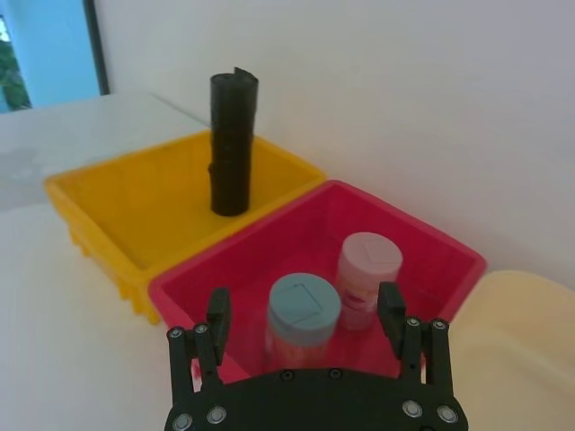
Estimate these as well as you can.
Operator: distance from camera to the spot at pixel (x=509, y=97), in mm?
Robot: The spot at pixel (x=509, y=97) lies at roughly 273 millimeters from the camera.
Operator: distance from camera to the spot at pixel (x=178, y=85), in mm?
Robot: The spot at pixel (x=178, y=85) lies at roughly 589 millimeters from the camera.
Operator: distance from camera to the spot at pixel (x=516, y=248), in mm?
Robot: The spot at pixel (x=516, y=248) lies at roughly 310 millimeters from the camera.
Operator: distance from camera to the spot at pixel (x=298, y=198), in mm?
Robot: The spot at pixel (x=298, y=198) lies at roughly 339 millimeters from the camera.
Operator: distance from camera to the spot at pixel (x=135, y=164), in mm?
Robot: The spot at pixel (x=135, y=164) lies at roughly 378 millimeters from the camera.
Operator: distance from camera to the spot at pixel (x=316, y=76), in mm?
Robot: The spot at pixel (x=316, y=76) lies at roughly 397 millimeters from the camera.
